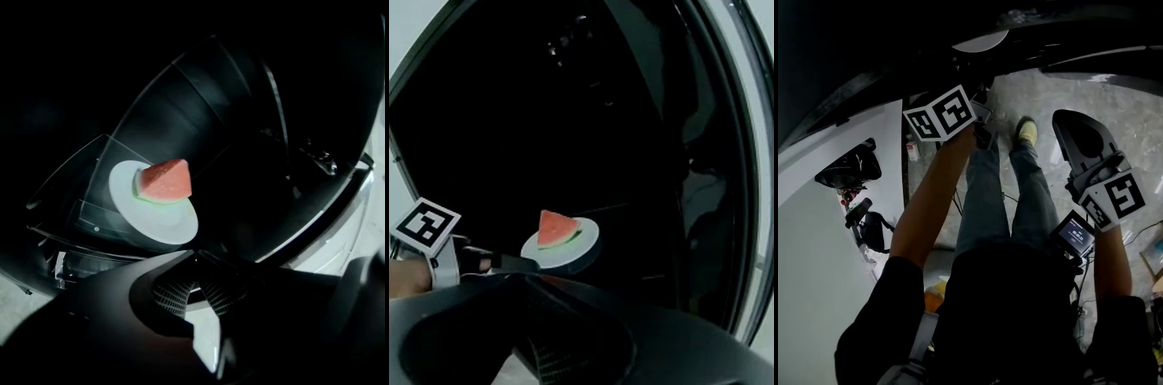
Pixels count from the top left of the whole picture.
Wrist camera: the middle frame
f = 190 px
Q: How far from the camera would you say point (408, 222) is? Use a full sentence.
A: From the viewpoint of this photo, point (408, 222) is 15.7 cm away.
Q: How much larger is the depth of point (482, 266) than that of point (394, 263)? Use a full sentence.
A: The additional distance from the camera to point (482, 266), beyond point (394, 263), is 7.1 cm.
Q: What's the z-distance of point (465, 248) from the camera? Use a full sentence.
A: Relative to the camera, point (465, 248) sits at a depth of 19.6 cm.
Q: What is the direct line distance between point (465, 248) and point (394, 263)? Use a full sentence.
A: A straight line from point (465, 248) to point (394, 263) would be 8.3 cm long.
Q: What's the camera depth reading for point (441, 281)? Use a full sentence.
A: Relative to the camera, point (441, 281) sits at a depth of 15.4 cm.
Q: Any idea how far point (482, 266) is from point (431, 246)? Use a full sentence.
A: As the crow flies, point (482, 266) to point (431, 246) is 6.7 cm.
